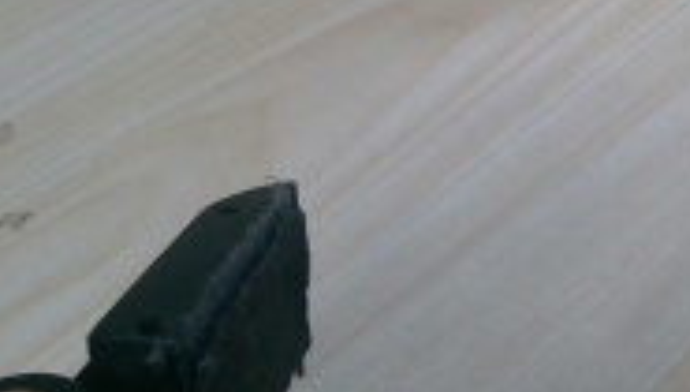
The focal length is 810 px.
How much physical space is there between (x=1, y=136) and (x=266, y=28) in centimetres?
6.8

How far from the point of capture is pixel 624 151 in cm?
17.2

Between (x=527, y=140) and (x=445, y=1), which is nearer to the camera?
(x=527, y=140)

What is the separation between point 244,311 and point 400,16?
5.44 inches

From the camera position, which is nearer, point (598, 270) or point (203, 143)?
point (598, 270)

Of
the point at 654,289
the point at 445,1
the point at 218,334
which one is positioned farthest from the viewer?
the point at 445,1

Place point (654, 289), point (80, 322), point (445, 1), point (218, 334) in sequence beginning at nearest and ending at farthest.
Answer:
point (218, 334)
point (654, 289)
point (80, 322)
point (445, 1)

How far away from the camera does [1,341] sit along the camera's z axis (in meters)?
0.180

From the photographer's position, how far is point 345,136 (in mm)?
191

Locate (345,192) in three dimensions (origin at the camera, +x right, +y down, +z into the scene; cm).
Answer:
(0.1, -0.1, 18.2)

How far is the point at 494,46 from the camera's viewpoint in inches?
7.70

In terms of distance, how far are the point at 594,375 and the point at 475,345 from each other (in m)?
0.024

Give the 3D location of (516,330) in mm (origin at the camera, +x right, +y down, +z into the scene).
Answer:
(34, 26, 156)

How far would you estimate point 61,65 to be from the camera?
22.1cm

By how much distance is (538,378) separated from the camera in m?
0.150

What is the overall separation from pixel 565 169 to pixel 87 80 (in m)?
0.121

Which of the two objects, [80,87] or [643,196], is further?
[80,87]

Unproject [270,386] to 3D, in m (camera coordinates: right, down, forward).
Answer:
(-0.008, 0.021, 0.092)

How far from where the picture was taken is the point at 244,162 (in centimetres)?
19.2

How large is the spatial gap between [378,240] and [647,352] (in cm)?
6.0

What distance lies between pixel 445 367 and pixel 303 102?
0.075 m

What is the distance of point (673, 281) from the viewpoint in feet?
0.505

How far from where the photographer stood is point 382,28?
20.6 cm
